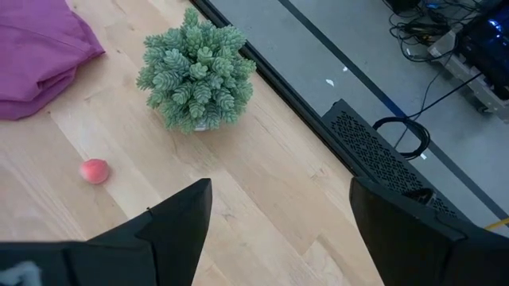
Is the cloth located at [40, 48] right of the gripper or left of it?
left
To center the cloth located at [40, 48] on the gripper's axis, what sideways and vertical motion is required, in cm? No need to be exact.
left 32 cm and up 6 cm
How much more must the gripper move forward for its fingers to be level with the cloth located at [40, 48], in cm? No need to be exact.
30 cm
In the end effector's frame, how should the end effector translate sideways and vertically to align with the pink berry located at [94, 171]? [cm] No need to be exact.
left 22 cm and down 9 cm
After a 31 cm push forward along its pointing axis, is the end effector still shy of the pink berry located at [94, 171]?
no
